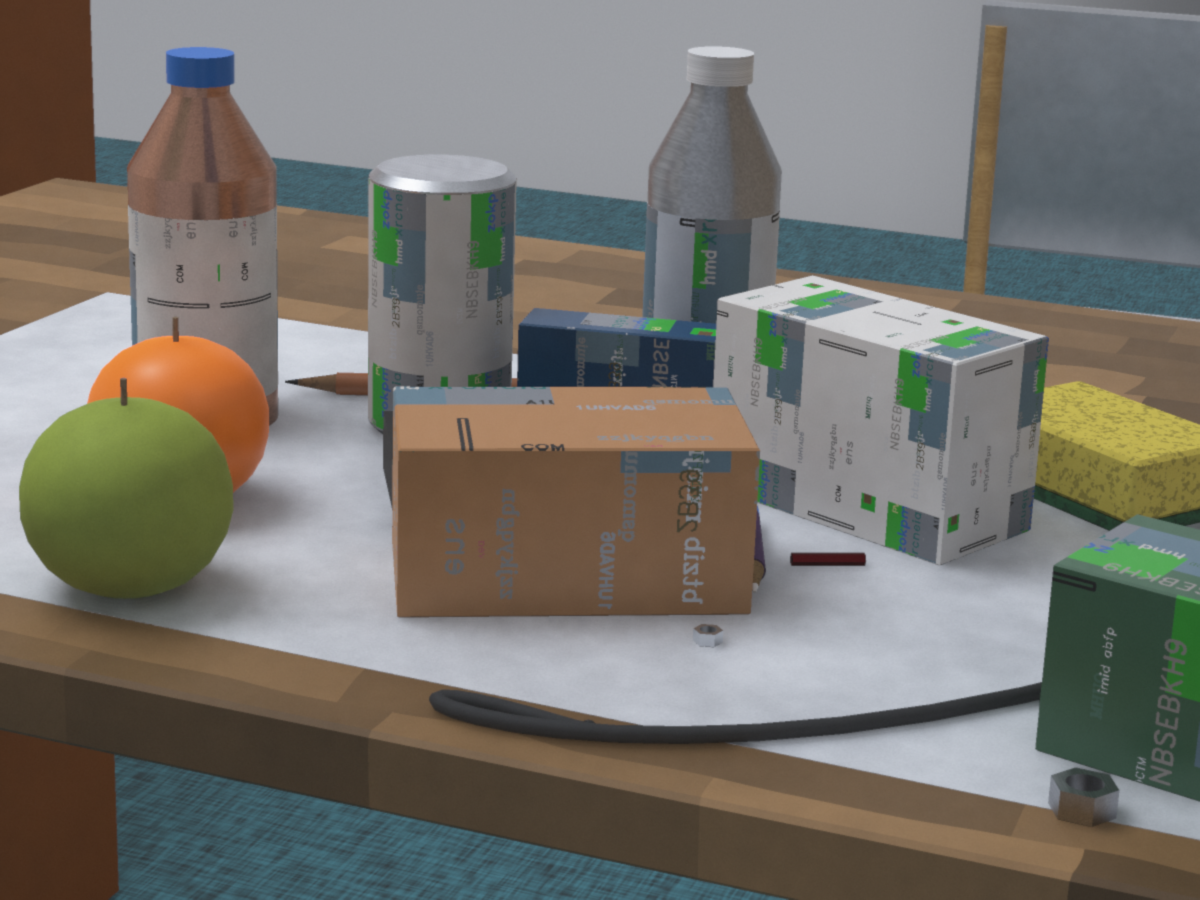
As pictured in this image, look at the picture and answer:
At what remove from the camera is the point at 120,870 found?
263.2 cm

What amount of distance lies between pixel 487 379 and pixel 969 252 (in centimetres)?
219.3

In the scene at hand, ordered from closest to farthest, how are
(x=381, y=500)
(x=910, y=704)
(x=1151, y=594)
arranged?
1. (x=1151, y=594)
2. (x=910, y=704)
3. (x=381, y=500)

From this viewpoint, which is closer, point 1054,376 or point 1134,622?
point 1134,622

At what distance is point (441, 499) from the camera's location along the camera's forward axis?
0.901 meters

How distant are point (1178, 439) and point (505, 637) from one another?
32.3cm

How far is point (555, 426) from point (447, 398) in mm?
53

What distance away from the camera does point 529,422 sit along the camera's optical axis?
0.928 meters

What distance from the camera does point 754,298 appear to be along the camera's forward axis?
1042 mm

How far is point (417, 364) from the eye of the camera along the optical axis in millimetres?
1092

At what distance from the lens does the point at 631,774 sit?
0.797 m

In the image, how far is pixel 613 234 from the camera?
5479 millimetres

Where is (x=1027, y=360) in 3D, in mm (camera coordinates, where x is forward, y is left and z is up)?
(993, -174, 36)

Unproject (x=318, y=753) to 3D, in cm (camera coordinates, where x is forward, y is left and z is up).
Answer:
(83.1, 9.6, -10.3)

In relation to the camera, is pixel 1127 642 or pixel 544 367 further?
pixel 544 367

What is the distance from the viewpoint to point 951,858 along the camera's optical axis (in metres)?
0.755

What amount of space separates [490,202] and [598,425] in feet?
0.608

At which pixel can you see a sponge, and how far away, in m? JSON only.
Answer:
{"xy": [1116, 458], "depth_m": 1.020}
